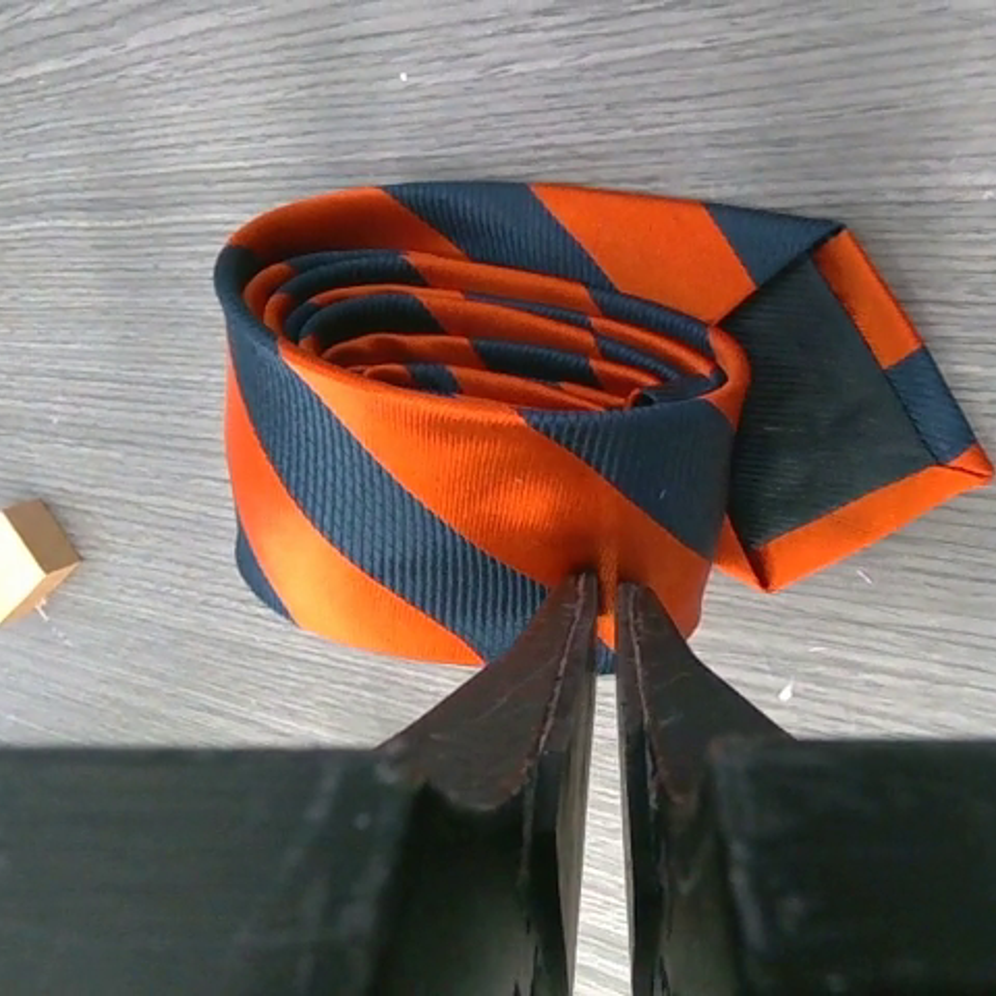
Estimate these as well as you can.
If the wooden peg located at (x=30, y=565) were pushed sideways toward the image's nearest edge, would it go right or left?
left
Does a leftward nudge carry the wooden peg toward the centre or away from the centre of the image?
away from the centre
